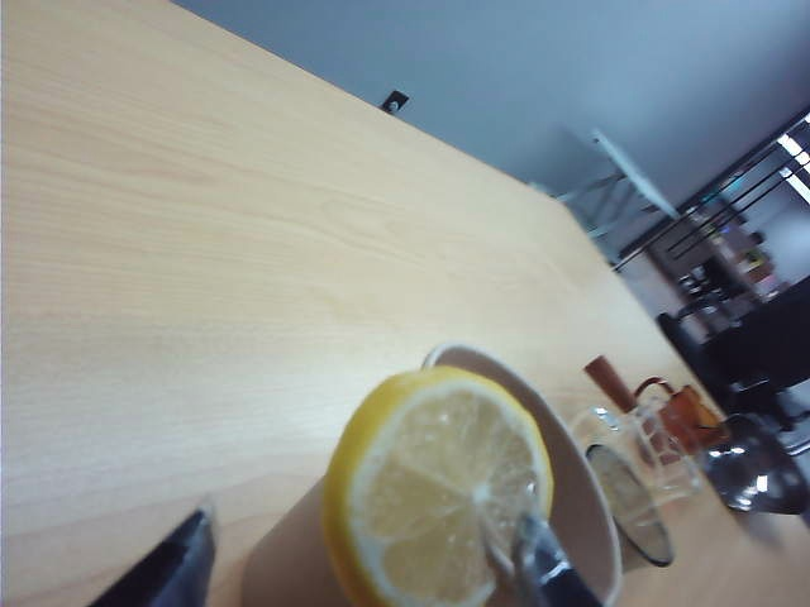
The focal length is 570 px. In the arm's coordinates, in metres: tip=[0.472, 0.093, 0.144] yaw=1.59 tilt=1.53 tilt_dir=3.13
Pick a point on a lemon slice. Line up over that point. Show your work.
Lemon slice: at (437, 495)
Spot straight below the gripper: (340, 552)
Gap right in the picture ≈ 0.015 m
Gap up in the picture ≈ 0.014 m
Picture right, in the arm's axes = (cos(yaw), sin(yaw)) = (cos(1.59), sin(1.59)) = (-0.019, 1.000)
Picture up, in the arm's axes = (-sin(yaw), cos(yaw)) = (-1.000, -0.019)
Move = gap right × picture right + gap up × picture up = 0.015 × (-0.019, 1.000) + 0.014 × (-1.000, -0.019) = (-0.014, 0.015) m
Target = tip + move = (0.472, 0.093) + (-0.014, 0.015) = (0.458, 0.108) m
Distance to move = √((-0.014)² + 0.015²) = 0.021 m
Lined up to begin with (within 0.02 m)? 0.021 ≥ 0.02, so no
